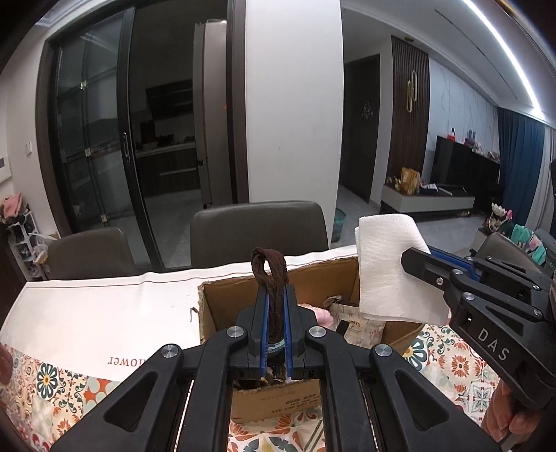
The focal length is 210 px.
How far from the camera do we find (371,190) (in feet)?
8.63

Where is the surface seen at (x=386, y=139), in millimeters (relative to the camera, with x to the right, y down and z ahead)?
(1325, -1166, 2124)

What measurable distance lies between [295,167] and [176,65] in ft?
9.05

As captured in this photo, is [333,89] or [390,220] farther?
[333,89]

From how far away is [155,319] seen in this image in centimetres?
36.2

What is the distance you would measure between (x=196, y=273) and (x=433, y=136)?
122.96 inches

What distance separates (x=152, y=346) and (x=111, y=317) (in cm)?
14.5

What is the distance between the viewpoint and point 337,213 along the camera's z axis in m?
1.86

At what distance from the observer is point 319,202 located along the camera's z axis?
4.599 feet

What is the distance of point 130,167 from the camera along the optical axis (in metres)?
1.08

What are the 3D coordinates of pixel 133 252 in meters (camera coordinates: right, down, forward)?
(-1.130, 0.125, 1.435)

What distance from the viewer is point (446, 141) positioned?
1973 mm

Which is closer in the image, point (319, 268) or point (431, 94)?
point (319, 268)

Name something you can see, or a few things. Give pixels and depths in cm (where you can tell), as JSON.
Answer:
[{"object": "white runner", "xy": [104, 313], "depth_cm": 34.9}, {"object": "brown knitted cloth", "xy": [269, 268]}, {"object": "printed pouch", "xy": [361, 329], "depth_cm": 26.9}, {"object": "patterned cloth", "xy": [51, 382]}, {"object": "white cloth", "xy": [389, 268], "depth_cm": 14.2}, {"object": "open cardboard box", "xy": [215, 313], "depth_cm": 27.4}]

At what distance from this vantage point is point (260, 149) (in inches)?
45.11

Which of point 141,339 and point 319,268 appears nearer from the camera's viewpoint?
point 319,268

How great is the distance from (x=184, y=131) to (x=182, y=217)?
4.763ft

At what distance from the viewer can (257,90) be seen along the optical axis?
3.157 ft
